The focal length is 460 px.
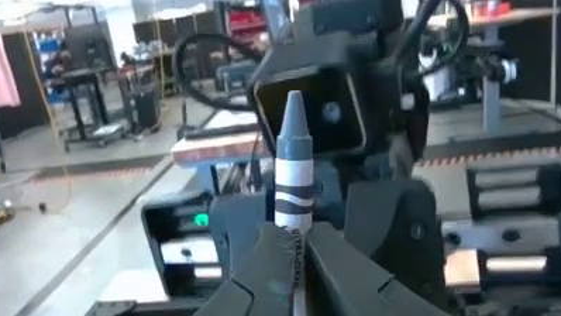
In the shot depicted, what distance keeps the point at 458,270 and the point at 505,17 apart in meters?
3.497

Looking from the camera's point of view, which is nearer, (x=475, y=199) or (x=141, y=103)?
(x=475, y=199)

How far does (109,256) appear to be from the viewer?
109.99 inches

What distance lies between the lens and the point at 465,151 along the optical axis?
3.621 metres

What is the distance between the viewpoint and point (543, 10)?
11.798ft

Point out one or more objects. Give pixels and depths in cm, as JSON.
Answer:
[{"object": "grey crayon", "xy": [291, 157], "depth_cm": 9.7}]

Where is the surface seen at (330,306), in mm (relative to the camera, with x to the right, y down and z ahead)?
(8, 24, 74)

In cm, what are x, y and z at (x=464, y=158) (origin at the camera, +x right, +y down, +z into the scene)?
(137.9, 0.6, 350.6)

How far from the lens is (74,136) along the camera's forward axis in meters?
5.837

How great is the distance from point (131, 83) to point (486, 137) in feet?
13.136

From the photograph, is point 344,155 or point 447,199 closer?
point 344,155

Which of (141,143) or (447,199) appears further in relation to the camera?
(141,143)

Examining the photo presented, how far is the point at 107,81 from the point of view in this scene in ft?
18.505

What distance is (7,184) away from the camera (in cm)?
460.6

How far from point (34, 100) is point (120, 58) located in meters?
1.197

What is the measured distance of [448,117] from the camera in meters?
4.505

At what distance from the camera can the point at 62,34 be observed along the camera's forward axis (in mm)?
5135

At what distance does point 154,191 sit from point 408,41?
3.799 meters
